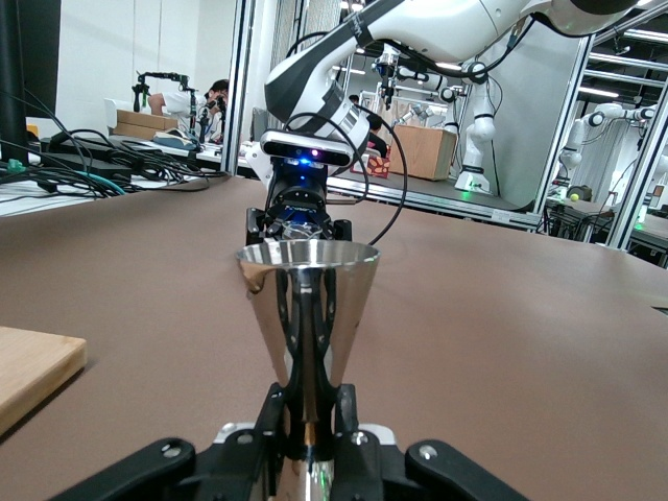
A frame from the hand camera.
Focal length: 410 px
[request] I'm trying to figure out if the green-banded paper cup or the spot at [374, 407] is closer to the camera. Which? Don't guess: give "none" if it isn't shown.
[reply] none
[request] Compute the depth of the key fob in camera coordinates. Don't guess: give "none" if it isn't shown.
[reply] none
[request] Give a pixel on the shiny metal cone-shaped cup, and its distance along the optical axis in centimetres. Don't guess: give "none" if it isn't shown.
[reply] [306, 303], 11.1 cm
